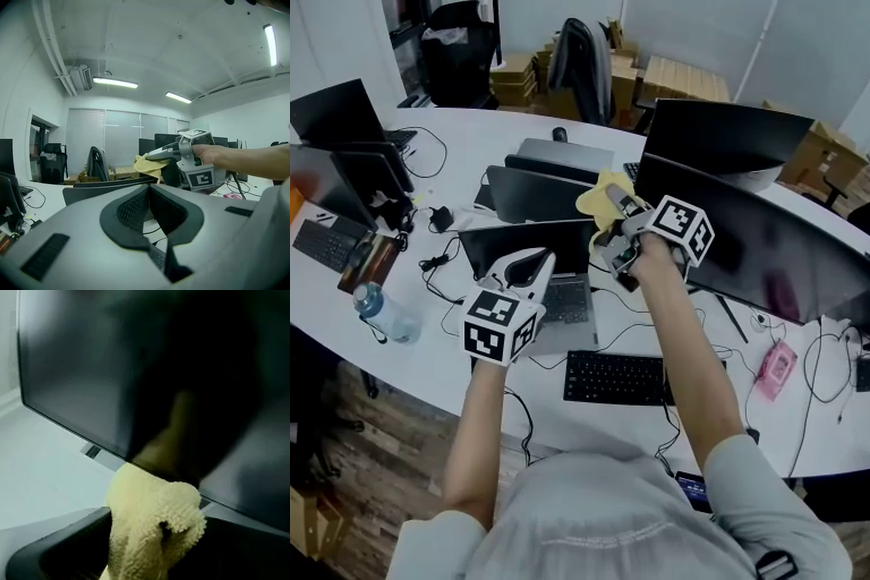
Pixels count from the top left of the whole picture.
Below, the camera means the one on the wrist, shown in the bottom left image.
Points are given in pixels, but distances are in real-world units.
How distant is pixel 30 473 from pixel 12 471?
0.697 ft

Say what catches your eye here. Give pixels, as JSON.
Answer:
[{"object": "big dark computer monitor", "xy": [255, 335]}]

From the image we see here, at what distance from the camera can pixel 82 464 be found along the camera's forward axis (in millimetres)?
2097

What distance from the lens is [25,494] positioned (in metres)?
1.549

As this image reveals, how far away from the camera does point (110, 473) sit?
2182 mm

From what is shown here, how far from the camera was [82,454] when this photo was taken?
2210mm

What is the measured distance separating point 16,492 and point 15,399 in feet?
3.887

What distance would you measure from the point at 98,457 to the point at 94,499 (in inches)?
30.35

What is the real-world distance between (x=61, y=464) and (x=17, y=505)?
694mm

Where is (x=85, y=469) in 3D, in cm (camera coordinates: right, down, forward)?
(-74.0, 43.7, 207.8)

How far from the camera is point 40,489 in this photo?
1.667 meters

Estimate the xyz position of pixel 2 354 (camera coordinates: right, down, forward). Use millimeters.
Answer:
(-2088, -1151, 1923)

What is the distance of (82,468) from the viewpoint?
2065mm

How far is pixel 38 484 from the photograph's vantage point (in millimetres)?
1686

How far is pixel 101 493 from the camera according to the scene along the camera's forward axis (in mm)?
1942
